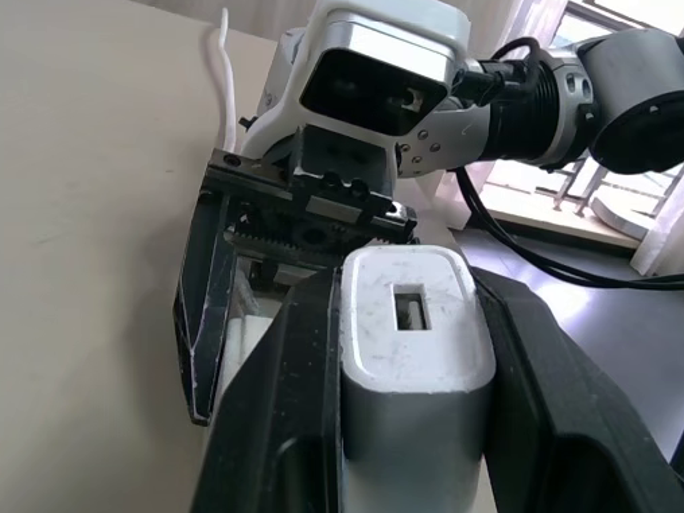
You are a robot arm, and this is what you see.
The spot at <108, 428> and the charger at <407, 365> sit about 129 millimeters from each other.
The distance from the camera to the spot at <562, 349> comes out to 70 millimeters.
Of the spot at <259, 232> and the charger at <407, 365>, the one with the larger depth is the spot at <259, 232>.
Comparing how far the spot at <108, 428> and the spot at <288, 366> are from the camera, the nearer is the spot at <288, 366>.
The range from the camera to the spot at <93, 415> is 169 millimeters.
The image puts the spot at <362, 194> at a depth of 184 millimeters.
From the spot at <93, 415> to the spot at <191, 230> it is 66 millimeters.
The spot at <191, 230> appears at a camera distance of 176 millimeters.
